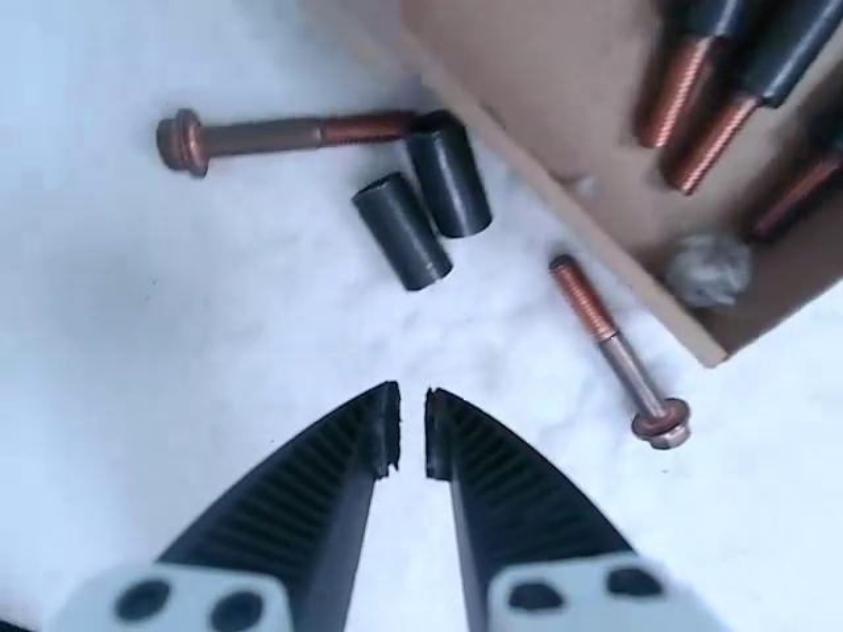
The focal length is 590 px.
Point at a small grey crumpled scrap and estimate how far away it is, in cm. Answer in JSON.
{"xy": [707, 267], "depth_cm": 18.8}
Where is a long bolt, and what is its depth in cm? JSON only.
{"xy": [265, 136], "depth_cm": 17.8}
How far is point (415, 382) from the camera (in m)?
0.21
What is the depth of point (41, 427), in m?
0.22
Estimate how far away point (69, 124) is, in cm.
18.8
